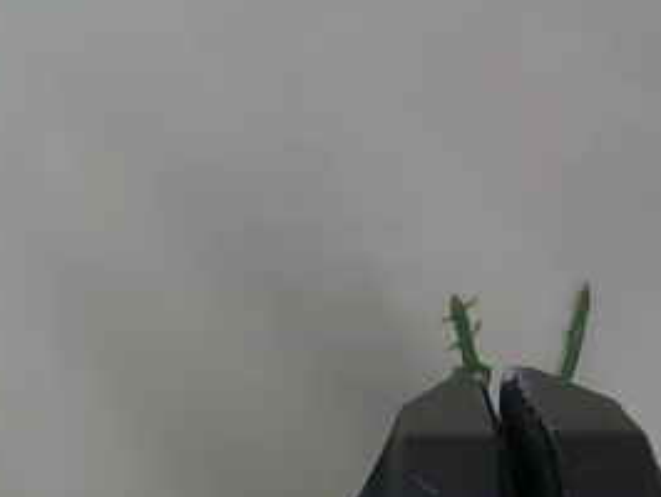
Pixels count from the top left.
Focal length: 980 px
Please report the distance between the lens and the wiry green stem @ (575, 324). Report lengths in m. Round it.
around 0.16 metres
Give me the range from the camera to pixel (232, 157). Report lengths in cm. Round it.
around 17 centimetres
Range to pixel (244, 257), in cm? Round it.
around 16 centimetres
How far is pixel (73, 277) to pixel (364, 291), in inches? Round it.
around 2 inches
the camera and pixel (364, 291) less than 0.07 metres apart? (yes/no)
no
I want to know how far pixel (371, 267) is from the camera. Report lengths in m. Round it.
around 0.16 metres
